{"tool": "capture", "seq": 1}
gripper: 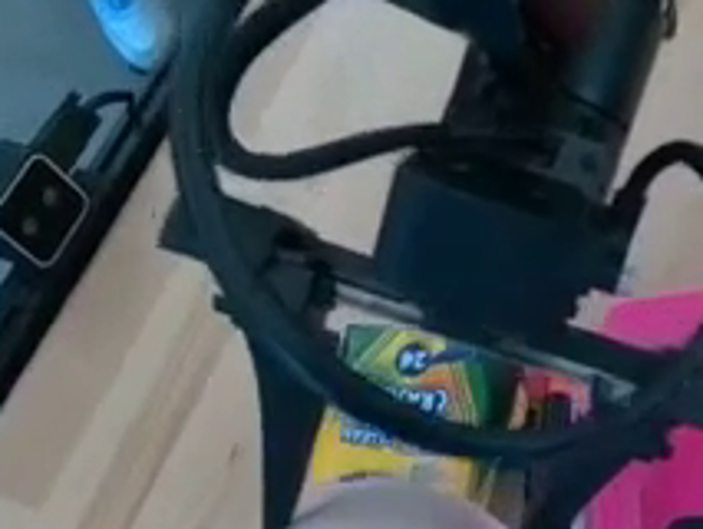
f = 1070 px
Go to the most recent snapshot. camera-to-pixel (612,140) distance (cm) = 31
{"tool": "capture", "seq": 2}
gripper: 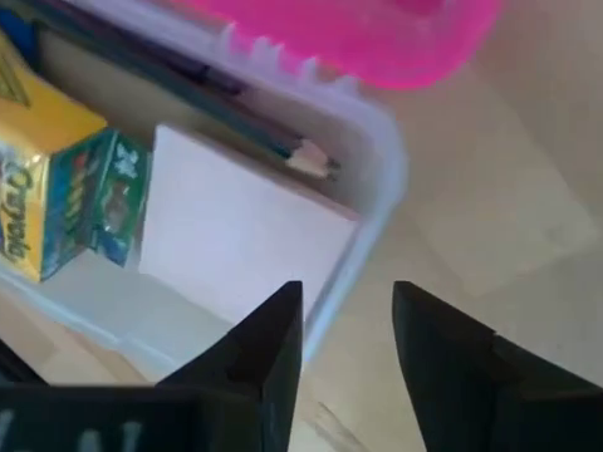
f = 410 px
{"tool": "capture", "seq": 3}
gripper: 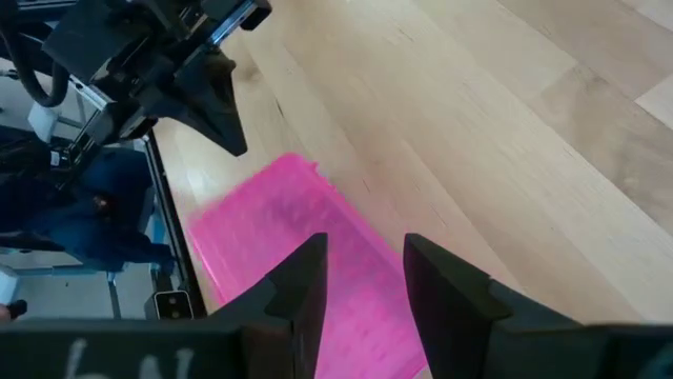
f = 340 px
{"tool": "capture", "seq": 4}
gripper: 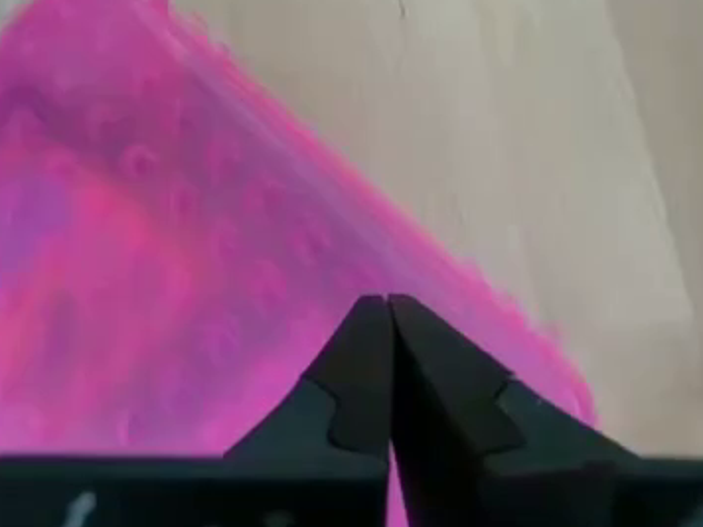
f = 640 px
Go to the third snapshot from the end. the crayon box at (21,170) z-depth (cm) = 13
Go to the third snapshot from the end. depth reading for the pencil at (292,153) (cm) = 14
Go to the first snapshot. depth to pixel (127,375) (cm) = 55
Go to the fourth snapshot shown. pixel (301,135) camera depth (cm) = 23
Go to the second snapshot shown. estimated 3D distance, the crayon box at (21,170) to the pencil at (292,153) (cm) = 9
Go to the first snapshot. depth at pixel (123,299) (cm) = 57
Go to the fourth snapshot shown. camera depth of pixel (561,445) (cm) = 7
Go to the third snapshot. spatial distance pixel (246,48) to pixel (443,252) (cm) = 48
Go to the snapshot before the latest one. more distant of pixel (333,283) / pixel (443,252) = pixel (333,283)
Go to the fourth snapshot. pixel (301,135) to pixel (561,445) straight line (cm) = 18
